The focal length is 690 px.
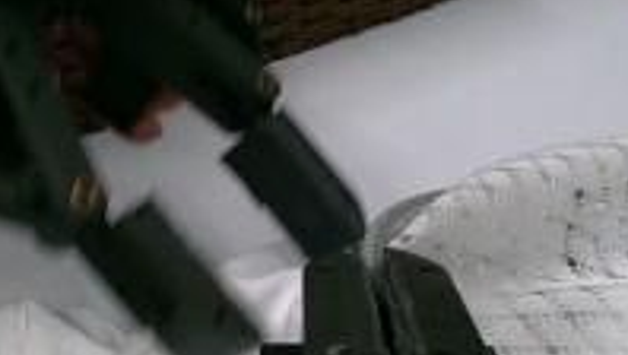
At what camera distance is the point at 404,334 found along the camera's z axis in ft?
0.270

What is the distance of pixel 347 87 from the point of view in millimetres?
359

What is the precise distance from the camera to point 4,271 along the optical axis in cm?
27.1

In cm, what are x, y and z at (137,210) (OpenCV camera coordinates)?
(-3.6, 0.7, 14.1)

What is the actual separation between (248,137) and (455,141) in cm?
16.3

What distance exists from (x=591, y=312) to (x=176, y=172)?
19.2cm

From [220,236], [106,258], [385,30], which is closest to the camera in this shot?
[106,258]

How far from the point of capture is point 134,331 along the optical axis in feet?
0.782

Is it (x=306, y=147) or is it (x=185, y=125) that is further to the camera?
(x=185, y=125)

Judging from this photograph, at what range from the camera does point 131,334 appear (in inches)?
9.29

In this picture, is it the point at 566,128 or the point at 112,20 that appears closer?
the point at 112,20

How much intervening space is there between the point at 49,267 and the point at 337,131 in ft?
0.471

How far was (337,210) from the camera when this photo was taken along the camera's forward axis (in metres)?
0.178

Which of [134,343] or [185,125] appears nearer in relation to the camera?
[134,343]

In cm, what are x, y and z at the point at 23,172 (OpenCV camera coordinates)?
(-5.8, -0.1, 13.6)

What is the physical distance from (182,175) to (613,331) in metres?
0.193

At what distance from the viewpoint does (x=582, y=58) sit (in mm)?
373

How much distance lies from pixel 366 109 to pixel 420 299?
0.856 feet

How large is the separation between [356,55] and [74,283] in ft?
0.646

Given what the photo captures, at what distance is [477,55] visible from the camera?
1.246 feet

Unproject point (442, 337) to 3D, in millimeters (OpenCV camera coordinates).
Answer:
(15, 19, 79)

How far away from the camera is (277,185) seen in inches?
7.21

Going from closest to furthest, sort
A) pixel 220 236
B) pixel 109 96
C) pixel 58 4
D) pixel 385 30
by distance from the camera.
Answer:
pixel 58 4 → pixel 109 96 → pixel 220 236 → pixel 385 30
